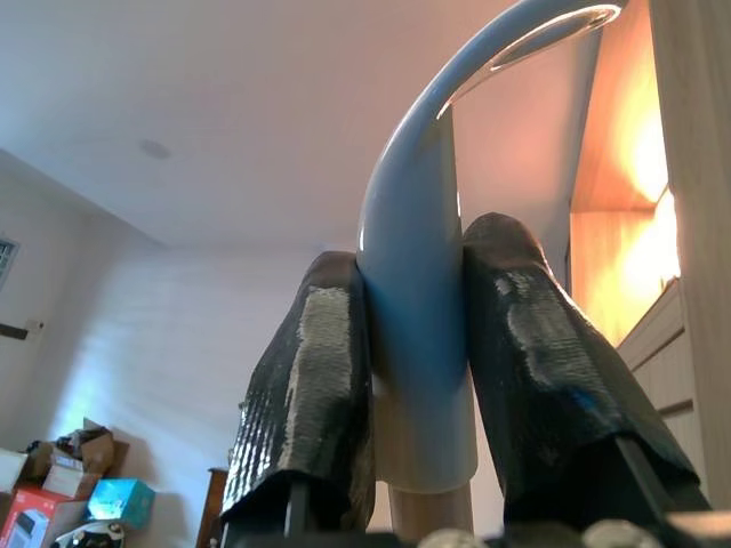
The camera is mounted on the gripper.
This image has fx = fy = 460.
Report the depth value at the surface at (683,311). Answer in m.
Looks like 0.686 m.
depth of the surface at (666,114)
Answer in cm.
Somewhere near 83.0 cm.
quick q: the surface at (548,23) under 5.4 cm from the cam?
no
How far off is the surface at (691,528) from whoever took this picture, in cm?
Depth: 8.4 cm.
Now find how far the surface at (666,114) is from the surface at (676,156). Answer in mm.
About 90 mm.
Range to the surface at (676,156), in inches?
Somewhere near 31.4 in.
